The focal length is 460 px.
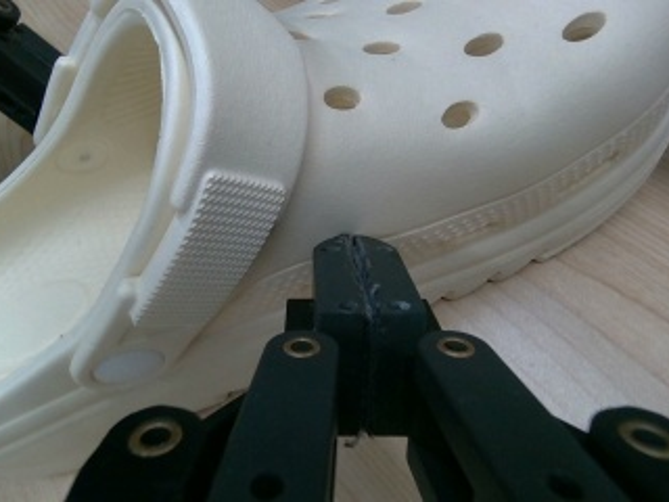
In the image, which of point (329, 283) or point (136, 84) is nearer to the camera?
point (329, 283)

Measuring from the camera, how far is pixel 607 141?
0.12 m

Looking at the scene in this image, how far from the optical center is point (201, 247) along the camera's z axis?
85mm

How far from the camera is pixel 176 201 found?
7.2 centimetres

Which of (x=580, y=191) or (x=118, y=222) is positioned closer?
(x=580, y=191)

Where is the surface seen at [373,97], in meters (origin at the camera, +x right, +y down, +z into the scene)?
(0.008, -0.031, 0.093)

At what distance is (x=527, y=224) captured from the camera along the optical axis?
0.12 meters

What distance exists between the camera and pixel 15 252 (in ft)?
0.49

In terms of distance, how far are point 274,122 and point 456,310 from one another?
0.09 metres

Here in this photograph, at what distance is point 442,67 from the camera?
0.10 meters

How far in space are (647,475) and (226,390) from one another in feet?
0.33

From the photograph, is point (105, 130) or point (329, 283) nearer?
point (329, 283)

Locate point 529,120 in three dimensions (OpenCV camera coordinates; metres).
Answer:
(0.048, -0.032, 0.114)

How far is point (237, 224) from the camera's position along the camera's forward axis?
96mm

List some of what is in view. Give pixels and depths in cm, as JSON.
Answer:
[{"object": "strap rivet", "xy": [128, 364], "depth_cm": 9.1}]

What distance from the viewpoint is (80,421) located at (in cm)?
10.6

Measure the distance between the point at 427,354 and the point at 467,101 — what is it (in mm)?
55

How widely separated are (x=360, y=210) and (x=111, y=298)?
0.05 m
